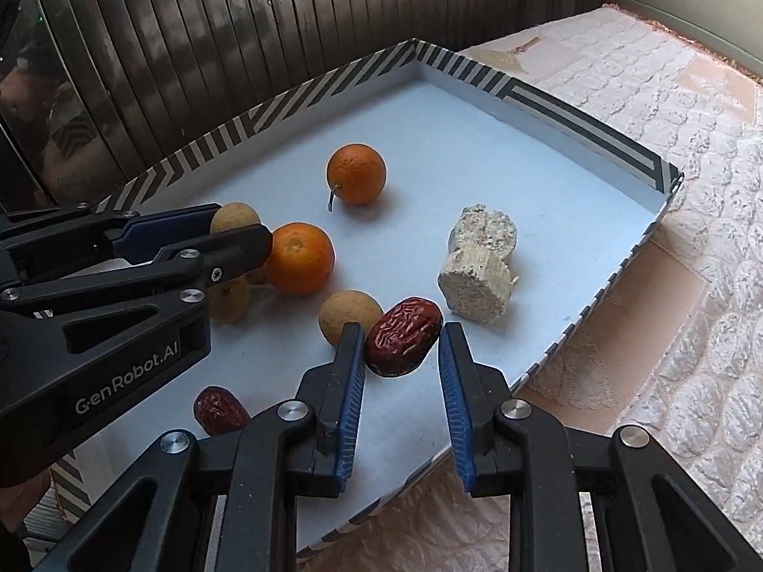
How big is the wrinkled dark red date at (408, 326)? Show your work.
True span ≈ 2.8 cm
Edge pixels: (377, 374), (426, 300)
Span in the image = √((426 - 377)² + (374 - 300)²) = 89 px
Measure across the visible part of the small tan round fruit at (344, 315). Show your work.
True span ≈ 2.6 cm
Edge pixels: (319, 325), (378, 303)
Span in the image = √((378 - 319)² + (325 - 303)²) = 63 px
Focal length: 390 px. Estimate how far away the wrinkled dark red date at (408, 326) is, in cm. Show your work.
Distance from the camera = focal length × true span / span in the image = 390 × 2.8 / 89 = 12.3 cm
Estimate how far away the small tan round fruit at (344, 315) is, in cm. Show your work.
Distance from the camera = focal length × true span / span in the image = 390 × 2.6 / 63 = 16.1 cm
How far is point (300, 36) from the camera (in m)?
0.356
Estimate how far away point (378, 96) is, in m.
0.289
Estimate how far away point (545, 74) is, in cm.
31.0
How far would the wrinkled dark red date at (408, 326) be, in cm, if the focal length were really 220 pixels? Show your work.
Distance from the camera = focal length × true span / span in the image = 220 × 2.8 / 89 = 6.9 cm
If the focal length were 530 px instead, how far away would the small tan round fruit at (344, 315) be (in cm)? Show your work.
Distance from the camera = focal length × true span / span in the image = 530 × 2.6 / 63 = 21.9 cm
